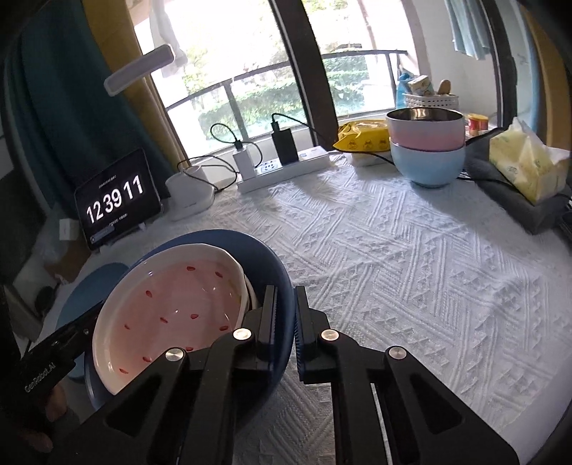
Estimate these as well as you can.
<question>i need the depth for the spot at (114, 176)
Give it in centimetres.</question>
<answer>40.3 centimetres</answer>
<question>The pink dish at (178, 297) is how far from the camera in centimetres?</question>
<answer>15.6 centimetres</answer>
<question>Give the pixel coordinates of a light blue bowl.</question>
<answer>(427, 165)</answer>
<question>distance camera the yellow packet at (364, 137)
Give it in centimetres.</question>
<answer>34.2 centimetres</answer>
